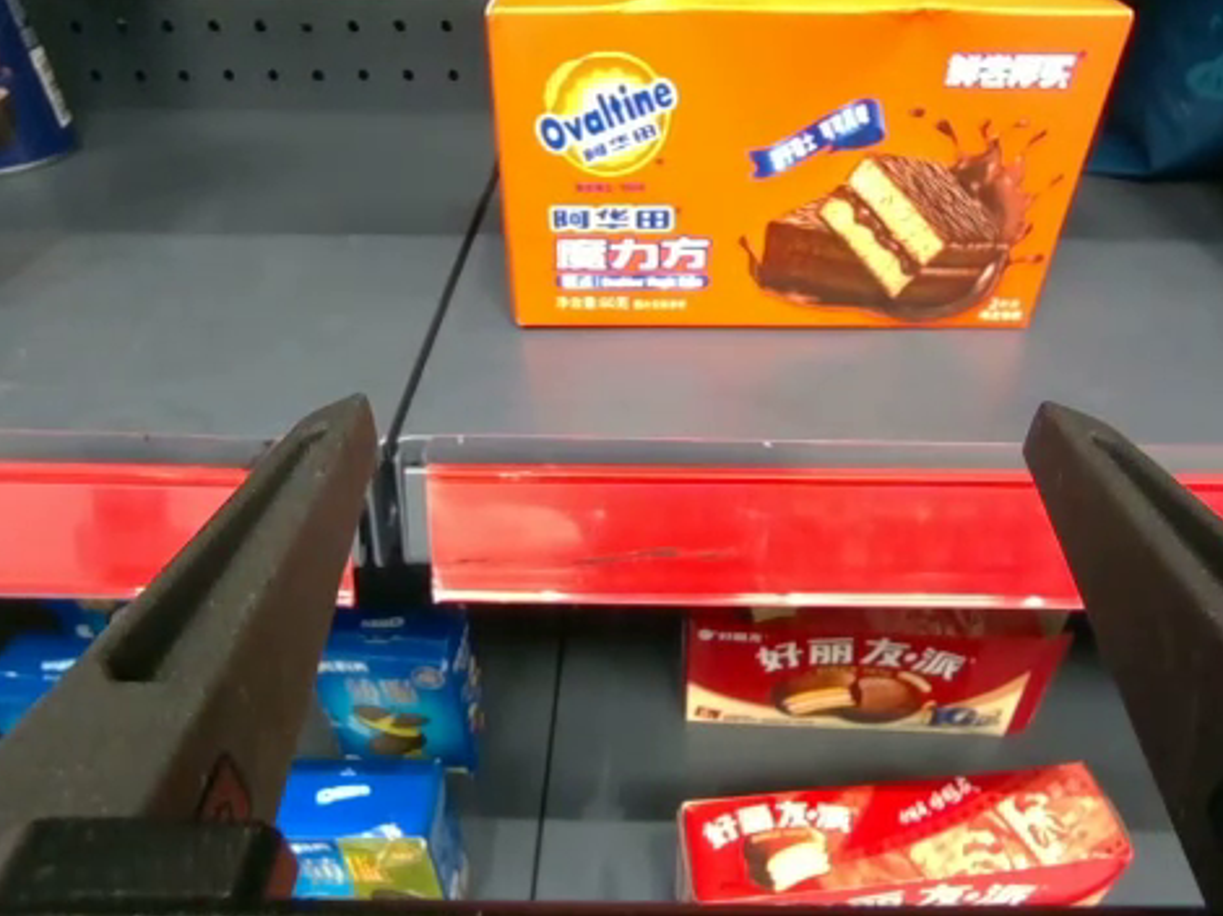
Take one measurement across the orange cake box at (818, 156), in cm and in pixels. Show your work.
Physical size ≈ 17.0 cm
Opposite edges: (500, 156), (1083, 156)
Size in pixels = 1083 - 500 = 583 px
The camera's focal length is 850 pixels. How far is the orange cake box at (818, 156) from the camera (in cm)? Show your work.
Depth = focal length × physical size / size in pixels = 850 × 17.0 / 583 = 24.8 cm
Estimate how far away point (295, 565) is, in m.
0.09
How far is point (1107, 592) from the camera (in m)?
0.10
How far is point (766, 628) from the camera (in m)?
0.53
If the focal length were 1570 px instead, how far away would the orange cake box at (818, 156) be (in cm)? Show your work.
Depth = focal length × physical size / size in pixels = 1570 × 17.0 / 583 = 45.8 cm
